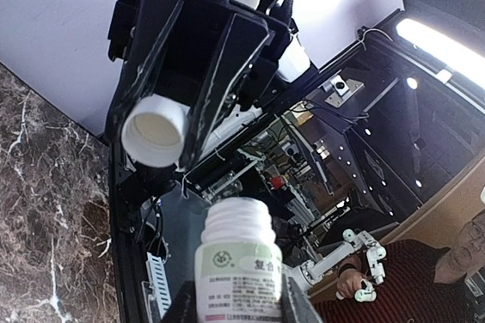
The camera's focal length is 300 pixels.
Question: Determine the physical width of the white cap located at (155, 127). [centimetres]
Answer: From the image, the width of the white cap located at (155, 127) is estimated at 2.2cm.

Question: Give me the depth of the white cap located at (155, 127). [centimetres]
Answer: The depth of the white cap located at (155, 127) is 10.2cm.

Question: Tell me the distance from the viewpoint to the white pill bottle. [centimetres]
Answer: Looking through the camera, the white pill bottle is about 8.0cm away.

